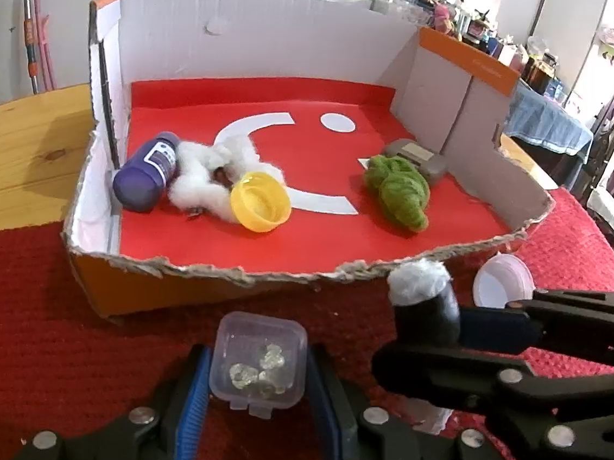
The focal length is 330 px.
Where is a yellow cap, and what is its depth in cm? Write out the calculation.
Location: (260, 202)
Edge pixels: (234, 184), (286, 222)
Apparent size = √((286 - 234)² + (222 - 184)²) = 64 px
True size ≈ 3.2 cm
Depth = focal length × true size / apparent size = 330 × 3.2 / 64 = 16.5 cm
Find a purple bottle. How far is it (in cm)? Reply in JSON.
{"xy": [146, 171], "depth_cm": 15.5}
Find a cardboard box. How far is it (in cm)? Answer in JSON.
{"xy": [258, 16], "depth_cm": 21.6}
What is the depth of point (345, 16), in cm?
22.4
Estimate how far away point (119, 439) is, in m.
0.067
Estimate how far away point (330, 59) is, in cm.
25.6
